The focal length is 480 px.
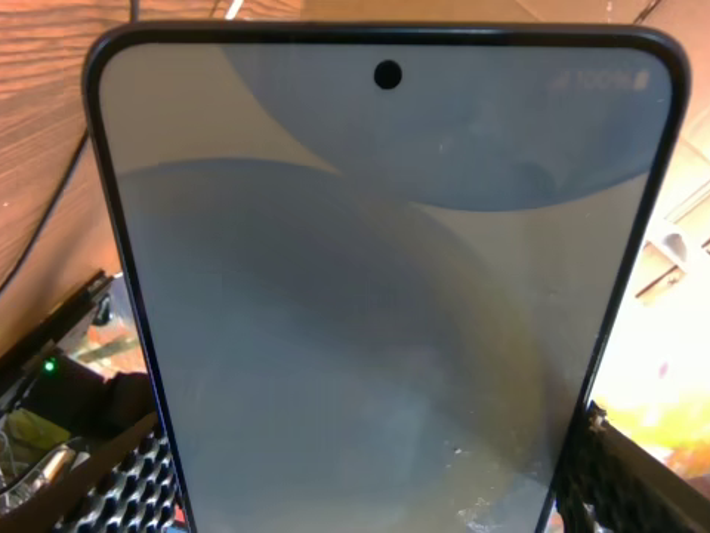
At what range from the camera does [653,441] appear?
1.152 metres

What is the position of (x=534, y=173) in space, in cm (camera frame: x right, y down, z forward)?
(2.4, -1.2, 6.5)

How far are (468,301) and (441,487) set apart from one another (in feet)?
0.132

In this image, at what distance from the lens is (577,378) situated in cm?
7.9

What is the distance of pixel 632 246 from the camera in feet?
0.226

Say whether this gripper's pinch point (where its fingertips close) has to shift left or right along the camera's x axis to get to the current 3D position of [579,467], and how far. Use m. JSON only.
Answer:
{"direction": "right", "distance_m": 0.038}

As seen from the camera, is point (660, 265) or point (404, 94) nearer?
point (404, 94)

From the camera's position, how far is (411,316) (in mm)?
75

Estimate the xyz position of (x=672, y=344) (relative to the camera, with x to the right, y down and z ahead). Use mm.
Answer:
(668, 164, 1012)

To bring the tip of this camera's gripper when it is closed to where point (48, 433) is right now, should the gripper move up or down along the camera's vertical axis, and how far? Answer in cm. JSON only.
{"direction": "down", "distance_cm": 13.9}

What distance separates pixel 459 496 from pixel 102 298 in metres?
0.599

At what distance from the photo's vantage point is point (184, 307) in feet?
0.246

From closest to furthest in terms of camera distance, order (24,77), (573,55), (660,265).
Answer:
1. (573,55)
2. (24,77)
3. (660,265)

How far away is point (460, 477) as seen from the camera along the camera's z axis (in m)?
0.089

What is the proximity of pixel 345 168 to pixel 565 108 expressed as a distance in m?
0.029

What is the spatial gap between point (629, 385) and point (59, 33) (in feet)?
3.936

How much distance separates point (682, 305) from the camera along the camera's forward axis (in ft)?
3.159

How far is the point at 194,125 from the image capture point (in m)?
0.063

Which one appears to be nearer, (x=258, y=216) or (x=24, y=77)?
(x=258, y=216)

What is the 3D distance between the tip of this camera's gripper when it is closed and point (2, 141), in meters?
0.279

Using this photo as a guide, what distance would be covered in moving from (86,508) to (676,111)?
97 mm

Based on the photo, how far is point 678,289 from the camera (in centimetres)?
94.6

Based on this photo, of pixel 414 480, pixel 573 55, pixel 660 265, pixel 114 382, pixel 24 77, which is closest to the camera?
pixel 573 55

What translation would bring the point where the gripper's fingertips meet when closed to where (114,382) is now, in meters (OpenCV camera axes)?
(-0.245, 0.086, 0.394)

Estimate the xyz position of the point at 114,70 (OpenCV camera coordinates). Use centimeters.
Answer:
(-3.0, -2.5, 6.0)

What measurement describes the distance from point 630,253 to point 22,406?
0.562 meters

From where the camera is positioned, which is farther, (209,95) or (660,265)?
(660,265)
